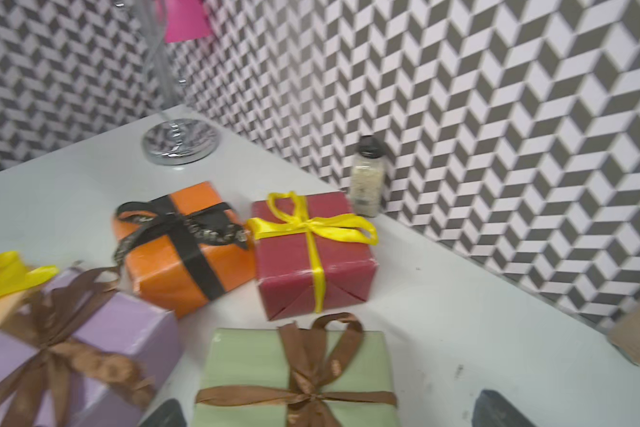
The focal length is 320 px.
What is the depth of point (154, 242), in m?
0.372
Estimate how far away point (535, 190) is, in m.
0.406
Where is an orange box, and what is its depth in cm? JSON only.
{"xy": [185, 271], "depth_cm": 37.0}
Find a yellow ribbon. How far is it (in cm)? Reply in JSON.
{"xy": [338, 227], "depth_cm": 40.7}
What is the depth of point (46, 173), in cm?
59.8
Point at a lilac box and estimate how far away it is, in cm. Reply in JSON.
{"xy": [130, 327], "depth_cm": 30.0}
